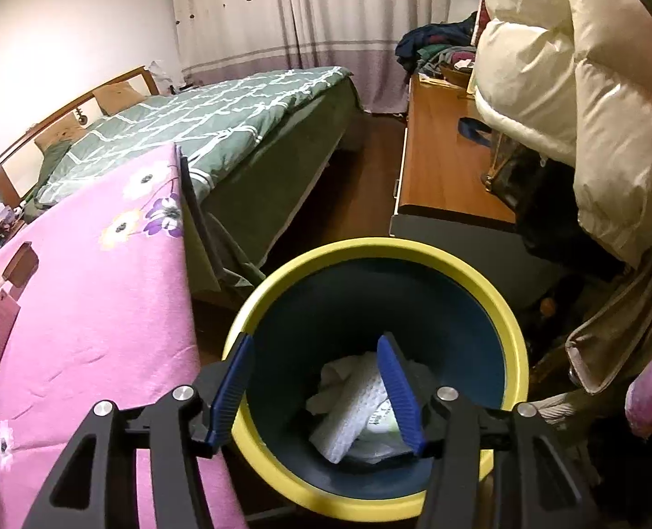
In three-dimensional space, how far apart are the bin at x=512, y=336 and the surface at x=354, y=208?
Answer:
Taking depth into account, the bin at x=512, y=336 and the surface at x=354, y=208 are 1.381 m apart.
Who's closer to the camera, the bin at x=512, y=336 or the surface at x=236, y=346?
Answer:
Between the surface at x=236, y=346 and the bin at x=512, y=336, the nearer to the camera turns out to be the surface at x=236, y=346.
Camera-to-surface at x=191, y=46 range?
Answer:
The surface at x=191, y=46 is at a depth of 2.265 m.
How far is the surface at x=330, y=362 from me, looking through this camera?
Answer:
Along the camera's viewing axis, the surface at x=330, y=362 is 0.358 m out.
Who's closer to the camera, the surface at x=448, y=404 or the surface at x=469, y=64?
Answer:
Of the surface at x=448, y=404 and the surface at x=469, y=64, the lower depth value goes to the surface at x=448, y=404.
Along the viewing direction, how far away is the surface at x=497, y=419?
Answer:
In this image, the depth of the surface at x=497, y=419 is roughly 0.064 m.
